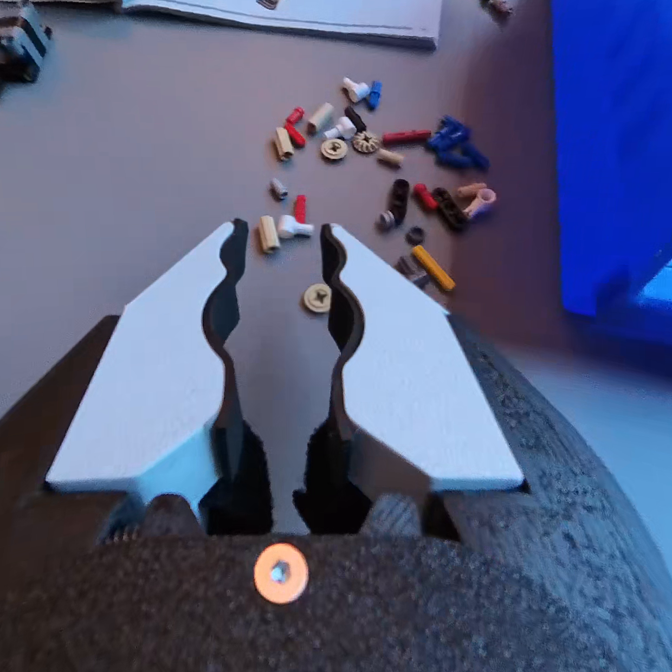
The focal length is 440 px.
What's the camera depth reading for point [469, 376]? Relative to the camera, point [469, 376] sits at a depth of 8.5 cm.
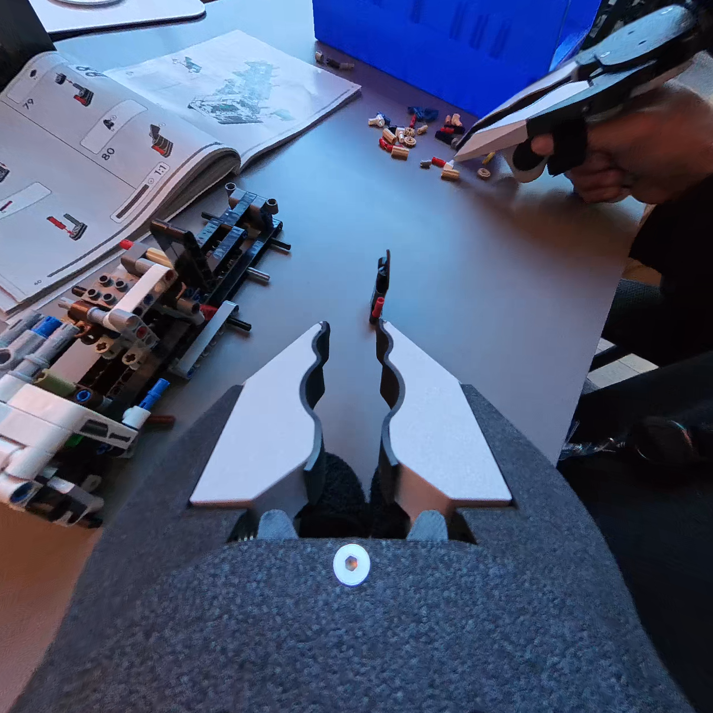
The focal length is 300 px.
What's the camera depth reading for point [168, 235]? Relative to the camera, point [168, 235] sits at a depth of 12.8 cm.
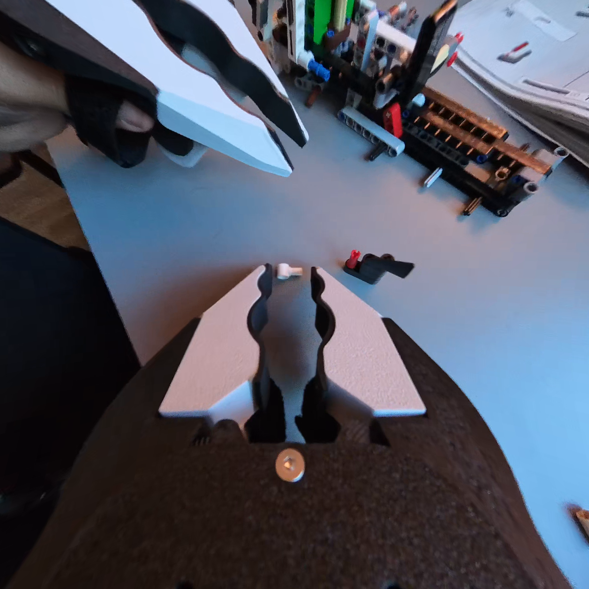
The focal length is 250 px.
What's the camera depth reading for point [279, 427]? Relative to the camera, point [279, 427] sits at a depth of 13.8 cm.
